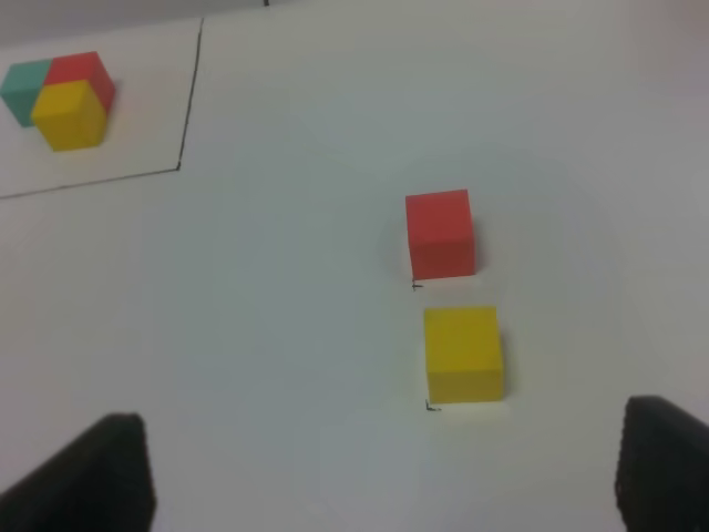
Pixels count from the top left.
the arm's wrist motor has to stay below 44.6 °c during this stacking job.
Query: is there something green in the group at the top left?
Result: yes, there is
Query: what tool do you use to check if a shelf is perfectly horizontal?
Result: a spirit level
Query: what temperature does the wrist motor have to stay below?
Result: the wrist motor has to stay below 44.6 °c.
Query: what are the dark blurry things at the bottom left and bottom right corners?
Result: they look like the fingers of the gripper.
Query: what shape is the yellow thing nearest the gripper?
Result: a cube
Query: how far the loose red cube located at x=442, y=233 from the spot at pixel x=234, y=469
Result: 183 mm
